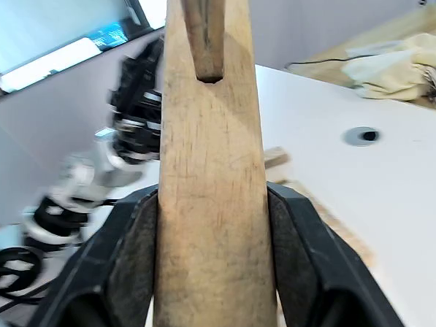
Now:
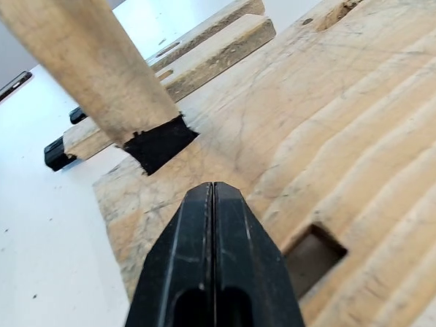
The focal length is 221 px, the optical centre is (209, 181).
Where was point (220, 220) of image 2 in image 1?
on the gripper
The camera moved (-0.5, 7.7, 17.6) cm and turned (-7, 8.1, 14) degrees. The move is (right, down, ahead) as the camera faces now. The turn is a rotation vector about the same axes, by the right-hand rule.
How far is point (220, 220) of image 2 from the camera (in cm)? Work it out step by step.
Match in image 1: it moves with the camera, so can't triangulate
Estimated depth ≈ 6.9 cm
